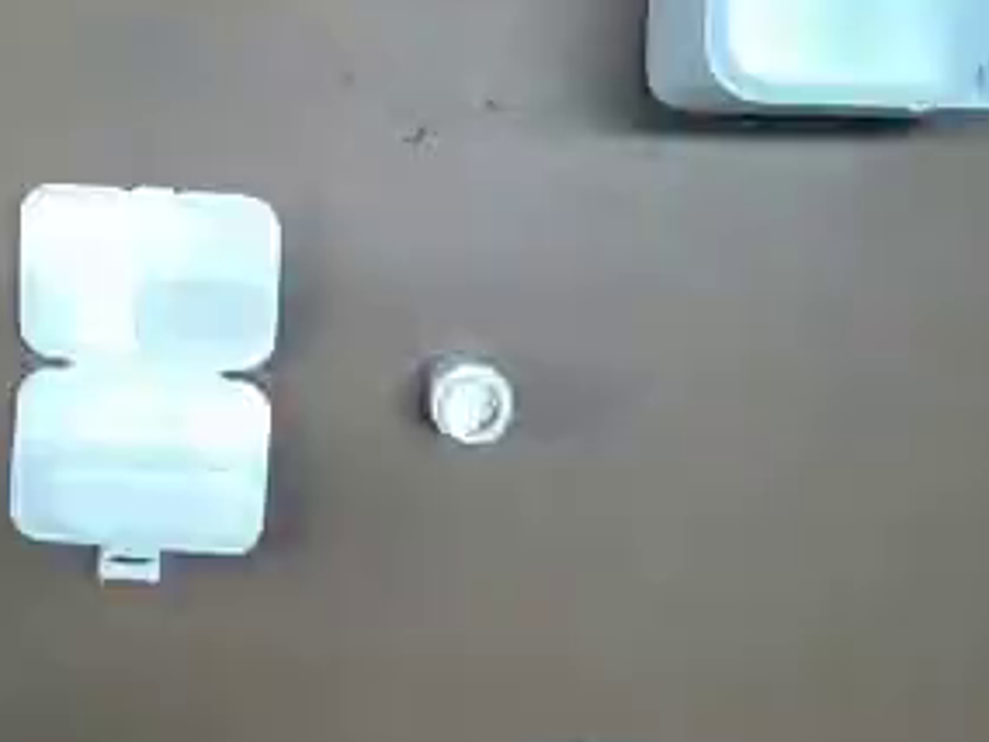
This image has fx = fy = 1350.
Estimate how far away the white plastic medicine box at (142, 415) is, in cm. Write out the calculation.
Actual size ≈ 16.5 cm
Edge pixels: (135, 580), (152, 189)
Size in the image = √((152 − 135)² + (580 − 189)²) = 391 px
Distance = focal length × actual size ÷ size in the image = 1350 × 16.5 ÷ 391 = 57.0 cm
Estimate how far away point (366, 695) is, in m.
0.61
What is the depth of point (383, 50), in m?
0.57
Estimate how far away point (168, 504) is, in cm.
58.2
